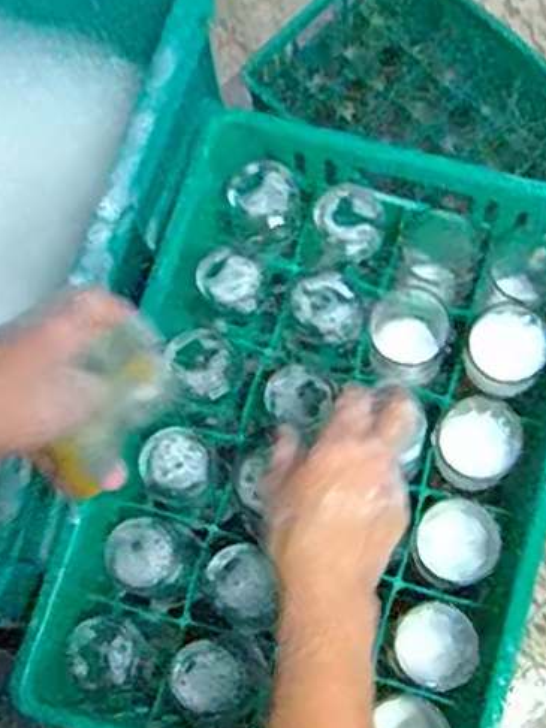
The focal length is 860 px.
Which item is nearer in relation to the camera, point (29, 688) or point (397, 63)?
point (29, 688)

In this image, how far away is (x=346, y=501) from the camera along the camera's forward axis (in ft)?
1.627

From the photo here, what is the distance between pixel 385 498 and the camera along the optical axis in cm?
50.7

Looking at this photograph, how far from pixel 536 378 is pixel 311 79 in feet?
3.187

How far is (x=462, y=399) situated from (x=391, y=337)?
4.18 inches

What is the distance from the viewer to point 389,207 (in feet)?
2.378

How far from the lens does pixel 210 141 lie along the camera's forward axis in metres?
0.709

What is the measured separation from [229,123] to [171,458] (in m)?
0.268

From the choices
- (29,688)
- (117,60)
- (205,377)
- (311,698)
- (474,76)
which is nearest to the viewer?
(311,698)

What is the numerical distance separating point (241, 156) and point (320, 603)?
1.277 feet

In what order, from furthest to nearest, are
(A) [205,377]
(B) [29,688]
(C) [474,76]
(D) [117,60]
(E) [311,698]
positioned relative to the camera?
(C) [474,76]
(D) [117,60]
(A) [205,377]
(B) [29,688]
(E) [311,698]

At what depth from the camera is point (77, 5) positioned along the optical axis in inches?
30.30

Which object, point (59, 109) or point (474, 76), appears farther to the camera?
point (474, 76)

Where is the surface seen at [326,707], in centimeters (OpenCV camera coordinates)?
(2.8, 18.4, 43.8)

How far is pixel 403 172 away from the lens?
28.22 inches

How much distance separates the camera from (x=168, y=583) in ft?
2.019

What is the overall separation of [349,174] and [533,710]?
93.8 cm

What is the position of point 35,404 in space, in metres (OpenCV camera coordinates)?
(-0.121, 0.022, 0.449)

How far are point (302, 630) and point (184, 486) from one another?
0.201m

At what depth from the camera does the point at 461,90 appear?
1.436m

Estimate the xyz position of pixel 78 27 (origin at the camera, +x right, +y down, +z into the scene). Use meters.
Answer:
(-0.160, -0.275, 0.781)

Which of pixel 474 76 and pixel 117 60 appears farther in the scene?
pixel 474 76

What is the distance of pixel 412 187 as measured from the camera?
724 millimetres
